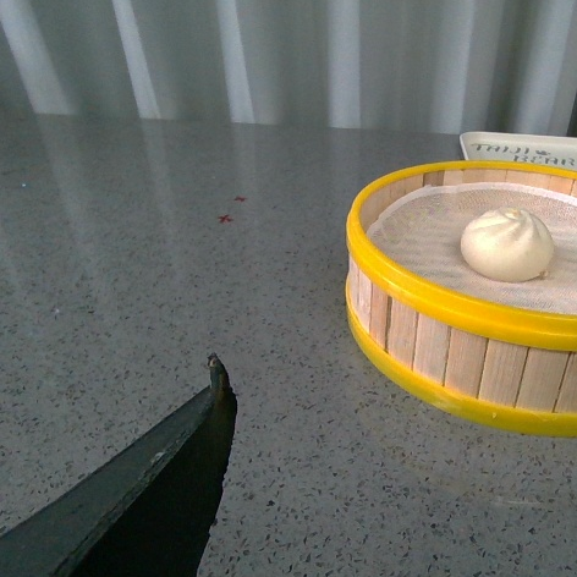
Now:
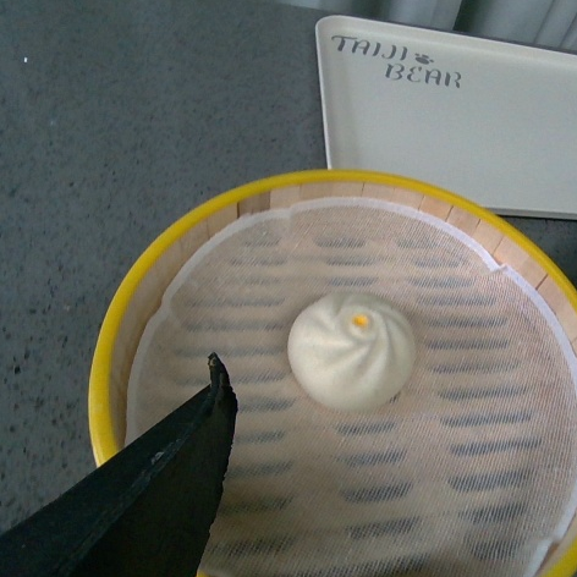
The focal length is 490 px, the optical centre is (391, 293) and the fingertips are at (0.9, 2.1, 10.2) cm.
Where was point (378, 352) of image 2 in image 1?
[527, 227]
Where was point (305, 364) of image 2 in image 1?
[474, 241]
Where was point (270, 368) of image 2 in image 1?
[448, 261]
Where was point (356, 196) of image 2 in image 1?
[501, 181]
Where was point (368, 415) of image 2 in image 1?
[521, 284]
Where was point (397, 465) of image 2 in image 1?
[546, 307]
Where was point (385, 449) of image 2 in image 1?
[536, 299]
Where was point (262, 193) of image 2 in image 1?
[439, 171]
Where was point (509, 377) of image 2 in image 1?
out of view
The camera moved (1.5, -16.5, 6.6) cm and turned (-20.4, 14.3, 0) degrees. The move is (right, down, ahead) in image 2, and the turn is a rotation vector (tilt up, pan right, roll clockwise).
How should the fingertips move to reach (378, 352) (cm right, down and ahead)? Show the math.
Match in image 1: (527, 227)
Lens distortion: small
Without the rotation = (527, 227) rotated by (20.4, -14.3, 0) degrees = (409, 38)
Shift in y = 38 − 352 = -314 px
Pixels from centre = 38 − 293 = -255 px
Depth = (focal length × move down − pixels from centre × move ahead) ÷ shift = (490 × (-16.5) − (-255) × 6.6) ÷ (-314) = (-8085 − (-1683)) ÷ (-314) = -6402 ÷ (-314) = 20.4 cm
Right of the camera = (x − centre x) × depth ÷ focal length = (378 − 391) × 20.4 ÷ 490 = -0.5 cm
Down from the camera = (y − centre y) × depth ÷ focal length = (352 − 293) × 20.4 ÷ 490 = 2.5 cm
Offset = (right, down, depth) − fingertips = (-0.5, 2.5, 20.4) − (0.9, 2.1, 10.2) = (-1.4, 0.4, 10.2) cm
Is that point where the fingertips would close? no
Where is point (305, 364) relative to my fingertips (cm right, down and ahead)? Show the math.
Match in image 1: (474, 241)
Lens distortion: small
Without the rotation = (474, 241) rotated by (20.4, -14.3, 0) degrees = (352, 50)
Shift in y = 50 − 364 = -314 px
Pixels from centre = 50 − 293 = -243 px
Depth = (focal length × move down − pixels from centre × move ahead) ÷ shift = (490 × (-16.5) − (-243) × 6.6) ÷ (-314) = (-8085 − (-1603.8)) ÷ (-314) = -6481.2 ÷ (-314) = 20.6 cm
Right of the camera = (x − centre x) × depth ÷ focal length = (305 − 391) × 20.6 ÷ 490 = -3.6 cm
Down from the camera = (y − centre y) × depth ÷ focal length = (364 − 293) × 20.6 ÷ 490 = 3.0 cm
Offset = (right, down, depth) − fingertips = (-3.6, 3.0, 20.6) − (0.9, 2.1, 10.2) = (-4.5, 0.9, 10.4) cm
Is that point where the fingertips would close? no
